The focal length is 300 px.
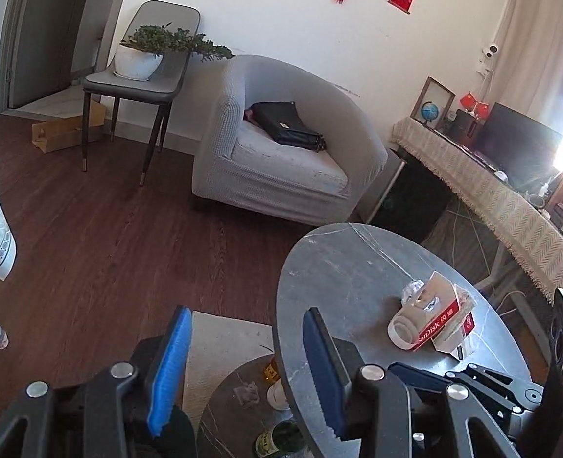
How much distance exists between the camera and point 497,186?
0.978 m

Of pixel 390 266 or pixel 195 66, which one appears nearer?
pixel 390 266

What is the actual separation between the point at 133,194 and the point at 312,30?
4.008 ft

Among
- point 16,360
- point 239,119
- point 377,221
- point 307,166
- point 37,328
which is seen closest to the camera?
point 16,360

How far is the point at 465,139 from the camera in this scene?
5.118ft

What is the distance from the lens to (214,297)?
0.916m

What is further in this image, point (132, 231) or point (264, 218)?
point (264, 218)

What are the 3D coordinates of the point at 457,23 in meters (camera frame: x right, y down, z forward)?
(1.131, -1.258, 1.298)

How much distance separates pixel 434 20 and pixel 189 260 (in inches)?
73.54

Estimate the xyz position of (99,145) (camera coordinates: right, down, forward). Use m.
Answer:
(-0.978, -0.468, 1.375)

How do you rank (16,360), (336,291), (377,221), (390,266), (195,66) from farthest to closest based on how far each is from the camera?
(377,221), (195,66), (16,360), (390,266), (336,291)

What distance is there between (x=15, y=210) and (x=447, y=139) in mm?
1960

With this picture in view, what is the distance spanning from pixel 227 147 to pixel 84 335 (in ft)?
2.507

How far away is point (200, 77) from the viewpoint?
139.4 centimetres

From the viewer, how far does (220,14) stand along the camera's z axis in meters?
1.229

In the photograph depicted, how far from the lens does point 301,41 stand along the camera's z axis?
1367 mm

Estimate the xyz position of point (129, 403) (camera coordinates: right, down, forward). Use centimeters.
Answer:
(-3.9, 4.7, 6.3)

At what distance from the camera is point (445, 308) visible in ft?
0.919

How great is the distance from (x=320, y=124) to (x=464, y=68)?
3.756 ft

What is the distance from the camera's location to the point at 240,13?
1242 millimetres

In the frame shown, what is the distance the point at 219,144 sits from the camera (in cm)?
101.2

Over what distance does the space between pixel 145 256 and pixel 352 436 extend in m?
0.986

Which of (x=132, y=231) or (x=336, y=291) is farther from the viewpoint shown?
(x=132, y=231)
